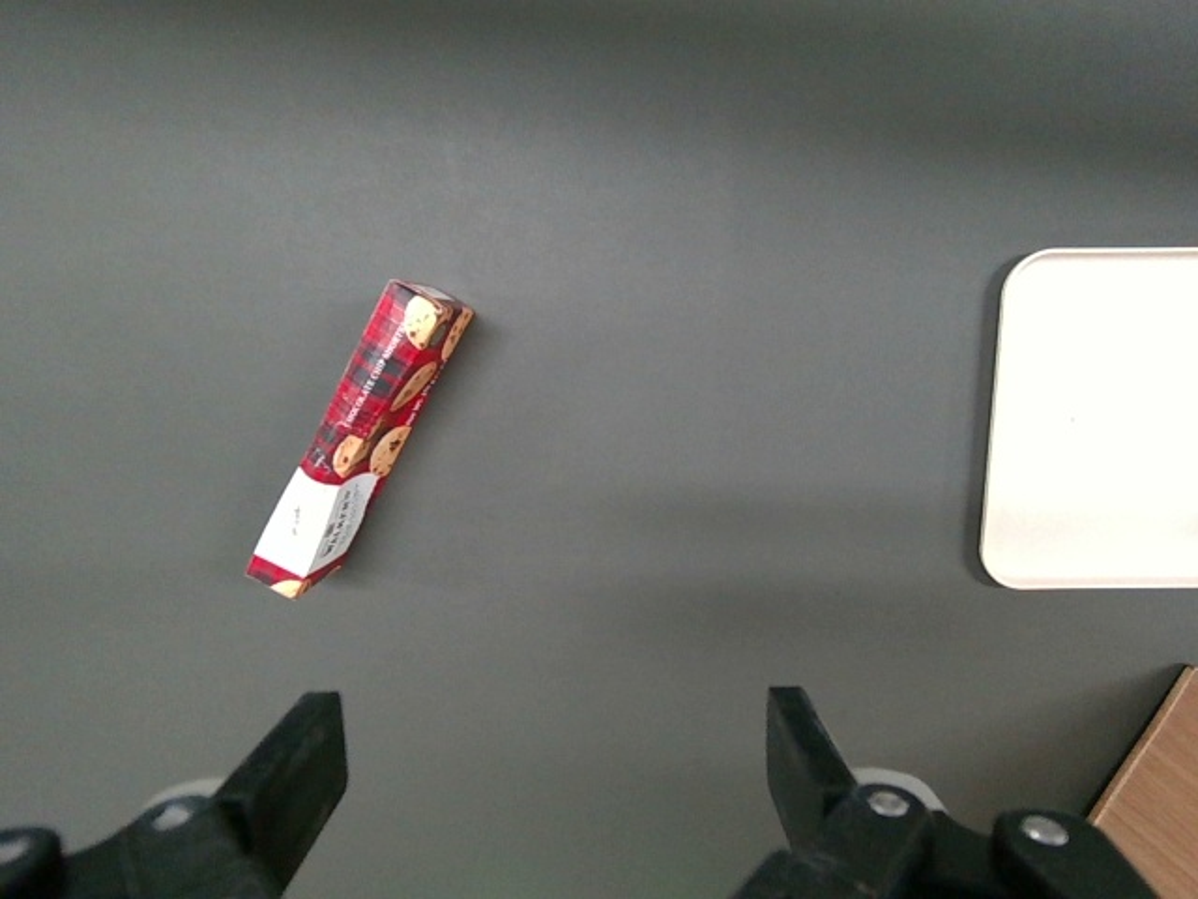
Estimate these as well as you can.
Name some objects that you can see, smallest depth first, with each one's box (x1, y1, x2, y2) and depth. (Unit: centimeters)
- red cookie box: [247, 281, 474, 599], 44.9 cm
- white tray: [981, 249, 1198, 588], 55.9 cm

